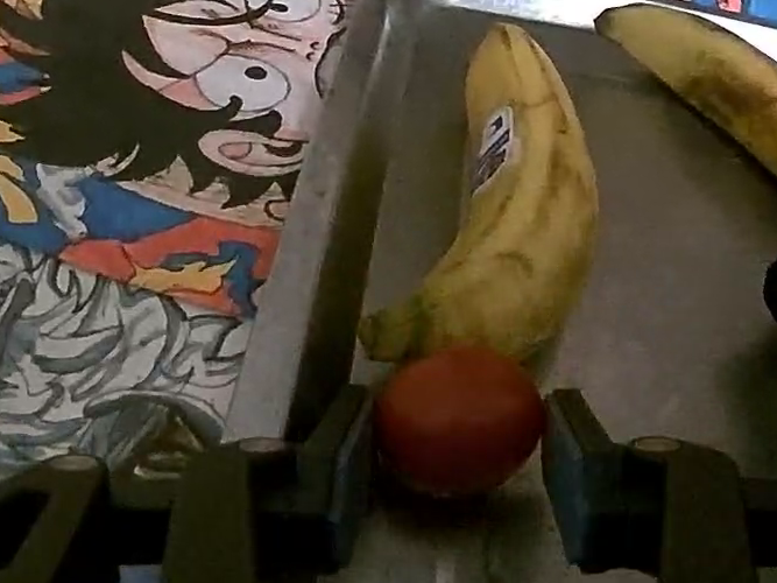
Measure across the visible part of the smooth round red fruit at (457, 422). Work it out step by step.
True span ≈ 2.8 cm
Endpoints: (432, 355), (484, 493)
Span in the image = √((484 − 432)² + (493 − 355)²) = 147 px
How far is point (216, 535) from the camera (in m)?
0.079
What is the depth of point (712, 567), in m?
0.074
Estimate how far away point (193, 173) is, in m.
0.228
